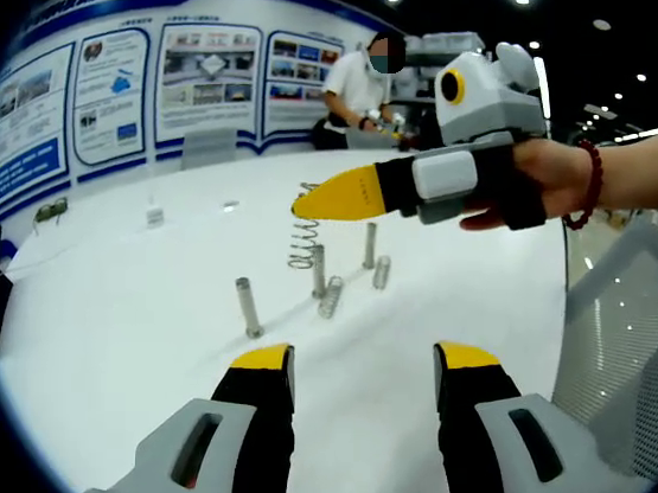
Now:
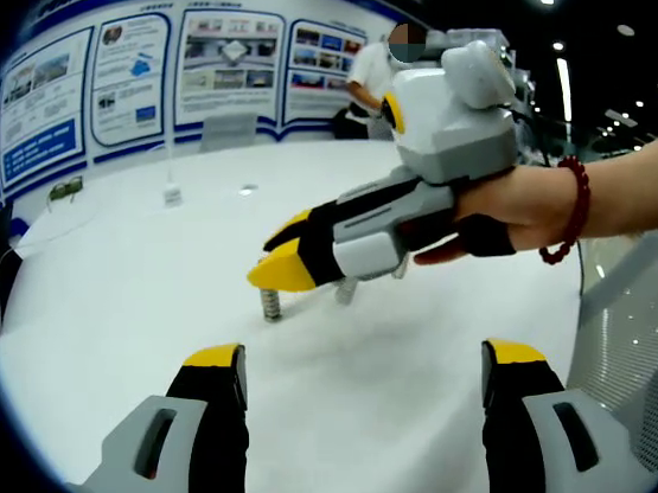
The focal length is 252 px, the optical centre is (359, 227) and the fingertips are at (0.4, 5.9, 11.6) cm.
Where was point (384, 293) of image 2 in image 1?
[368, 300]
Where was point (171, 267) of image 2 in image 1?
[158, 288]
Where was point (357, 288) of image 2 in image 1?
[339, 300]
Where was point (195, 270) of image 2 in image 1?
[181, 291]
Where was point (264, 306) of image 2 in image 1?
[246, 324]
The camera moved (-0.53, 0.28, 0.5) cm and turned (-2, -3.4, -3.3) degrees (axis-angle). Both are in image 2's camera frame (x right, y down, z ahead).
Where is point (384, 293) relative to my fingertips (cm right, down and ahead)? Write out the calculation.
Same point in image 1: (368, 300)
Lens distortion: small
Corrected for the turn = (368, 300) rotated by (2, 3.4, 3.3) degrees = (379, 292)
Parallax in x = 379 − 384 = -5 px, too small to triangulate
Depth ≈ 24.9 cm
Right of the camera ≈ 2.6 cm
Down from the camera ≈ 6.6 cm
From the fingertips = (right, down, depth) − fingertips = (2.6, 6.6, 24.9) − (0.4, 5.9, 11.6) = (2.2, 0.7, 13.3) cm
Between the fingers? no
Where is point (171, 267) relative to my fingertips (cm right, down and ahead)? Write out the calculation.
Same point in image 1: (158, 288)
Lens distortion: too large to triangulate
Depth ≈ 23.7 cm
Right of the camera ≈ -22.5 cm
Down from the camera ≈ 4.7 cm
From the fingertips = (right, down, depth) − fingertips = (-22.5, 4.7, 23.7) − (0.4, 5.9, 11.6) = (-22.9, -1.2, 12.1) cm
Between the fingers? no
